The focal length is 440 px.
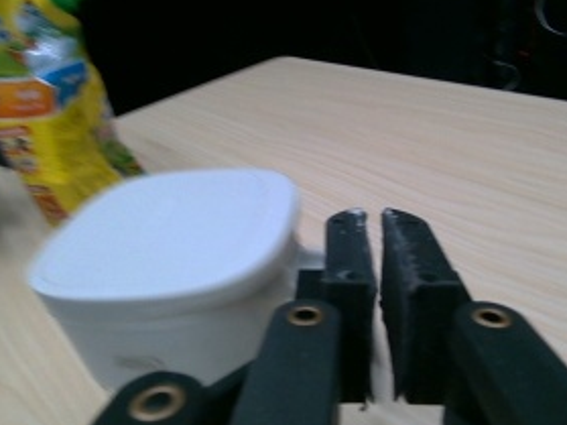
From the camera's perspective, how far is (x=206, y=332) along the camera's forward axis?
0.465 feet

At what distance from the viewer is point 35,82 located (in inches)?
13.02

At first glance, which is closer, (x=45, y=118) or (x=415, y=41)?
(x=45, y=118)

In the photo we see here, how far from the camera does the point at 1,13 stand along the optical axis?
31.6 centimetres

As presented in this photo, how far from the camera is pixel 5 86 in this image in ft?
1.099

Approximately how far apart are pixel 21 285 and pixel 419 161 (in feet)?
1.098

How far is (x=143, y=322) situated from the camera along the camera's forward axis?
147 mm

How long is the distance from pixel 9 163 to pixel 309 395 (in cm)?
46.2

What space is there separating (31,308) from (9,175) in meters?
0.268

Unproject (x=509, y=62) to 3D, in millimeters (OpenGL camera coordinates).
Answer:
(850, 568, -1578)

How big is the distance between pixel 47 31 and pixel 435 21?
1314 millimetres

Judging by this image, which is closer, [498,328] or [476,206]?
[498,328]

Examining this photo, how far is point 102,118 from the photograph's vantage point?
0.372 metres

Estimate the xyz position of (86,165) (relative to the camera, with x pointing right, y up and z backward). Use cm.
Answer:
(-15.3, 3.7, -36.2)

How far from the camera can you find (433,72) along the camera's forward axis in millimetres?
1433

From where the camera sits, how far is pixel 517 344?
59 mm

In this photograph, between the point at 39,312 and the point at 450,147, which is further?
the point at 450,147

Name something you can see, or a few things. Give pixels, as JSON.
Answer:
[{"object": "jar", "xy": [167, 267]}]
